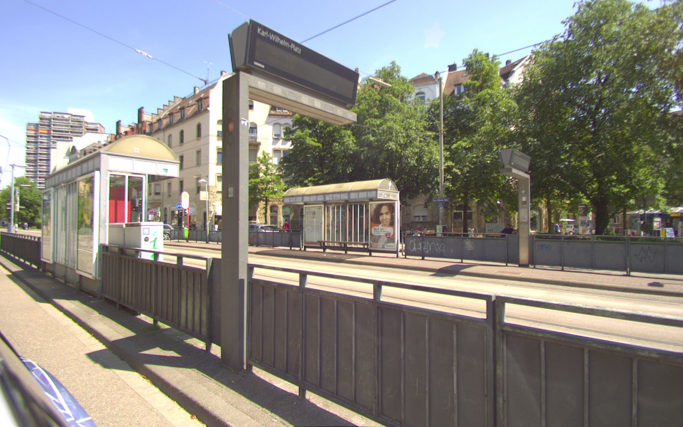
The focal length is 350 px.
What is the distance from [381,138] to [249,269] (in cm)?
1398

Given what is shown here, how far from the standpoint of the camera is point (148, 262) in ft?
15.0

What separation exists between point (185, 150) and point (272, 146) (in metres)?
12.6

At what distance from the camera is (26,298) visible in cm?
701

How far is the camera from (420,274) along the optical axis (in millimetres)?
10159

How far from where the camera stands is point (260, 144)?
4552cm

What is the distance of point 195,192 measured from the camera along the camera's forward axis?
151 ft

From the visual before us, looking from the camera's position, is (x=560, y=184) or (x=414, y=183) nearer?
(x=560, y=184)

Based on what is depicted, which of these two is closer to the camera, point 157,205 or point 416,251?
point 416,251

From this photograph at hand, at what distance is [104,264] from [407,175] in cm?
1977

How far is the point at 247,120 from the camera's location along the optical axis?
323 cm

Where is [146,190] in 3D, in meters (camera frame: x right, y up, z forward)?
(-3.65, 0.41, 6.85)

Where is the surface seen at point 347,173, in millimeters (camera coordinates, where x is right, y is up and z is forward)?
(808, 2772, 26329)

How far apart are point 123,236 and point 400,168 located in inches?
765

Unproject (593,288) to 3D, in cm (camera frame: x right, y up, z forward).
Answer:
(562, -161, 776)

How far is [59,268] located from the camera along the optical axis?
833cm

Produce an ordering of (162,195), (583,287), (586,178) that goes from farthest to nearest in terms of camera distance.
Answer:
(162,195) → (586,178) → (583,287)

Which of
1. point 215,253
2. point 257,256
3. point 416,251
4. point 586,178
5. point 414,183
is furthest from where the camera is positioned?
point 414,183

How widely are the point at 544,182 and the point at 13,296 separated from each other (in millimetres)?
21559

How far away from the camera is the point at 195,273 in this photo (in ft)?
34.5

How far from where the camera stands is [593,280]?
7.97 m

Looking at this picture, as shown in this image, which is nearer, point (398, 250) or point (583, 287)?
point (583, 287)

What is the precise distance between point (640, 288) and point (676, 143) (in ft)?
28.7
